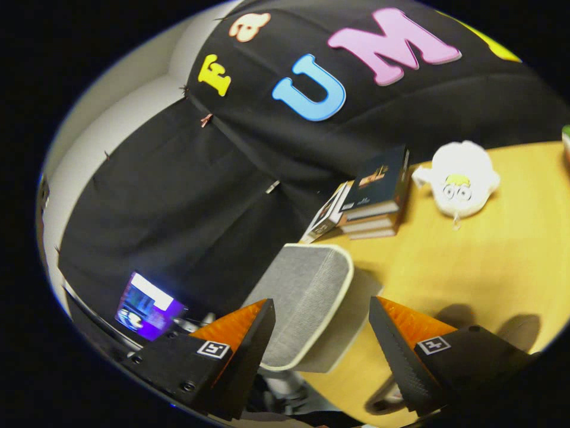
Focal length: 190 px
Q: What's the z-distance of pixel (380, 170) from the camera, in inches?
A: Approx. 20 inches.
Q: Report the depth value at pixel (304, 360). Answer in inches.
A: Approx. 9 inches.
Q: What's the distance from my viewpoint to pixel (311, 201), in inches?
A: Approx. 47 inches.
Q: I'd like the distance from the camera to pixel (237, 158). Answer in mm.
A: Approx. 1218 millimeters.
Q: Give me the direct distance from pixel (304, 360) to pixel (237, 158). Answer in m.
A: Approx. 1.25 meters.
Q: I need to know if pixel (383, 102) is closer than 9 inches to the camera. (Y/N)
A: N.
